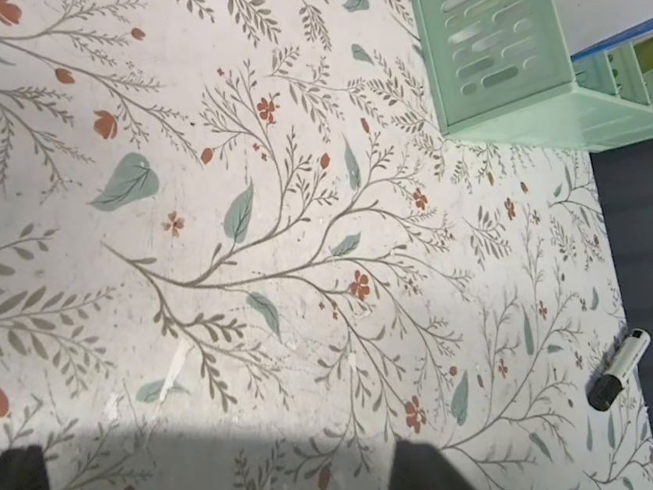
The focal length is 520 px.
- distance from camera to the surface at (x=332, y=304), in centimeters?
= 28.9
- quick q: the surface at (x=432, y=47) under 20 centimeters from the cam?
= No.
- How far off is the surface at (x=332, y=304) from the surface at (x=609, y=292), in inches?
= 15.9
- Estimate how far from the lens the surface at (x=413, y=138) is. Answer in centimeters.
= 38.0
